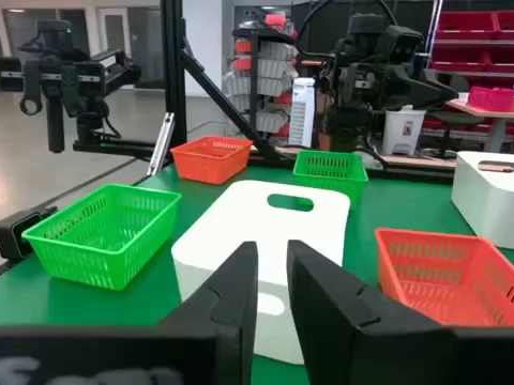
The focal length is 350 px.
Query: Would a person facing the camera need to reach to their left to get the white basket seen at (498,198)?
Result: yes
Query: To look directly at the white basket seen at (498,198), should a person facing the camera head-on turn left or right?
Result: left
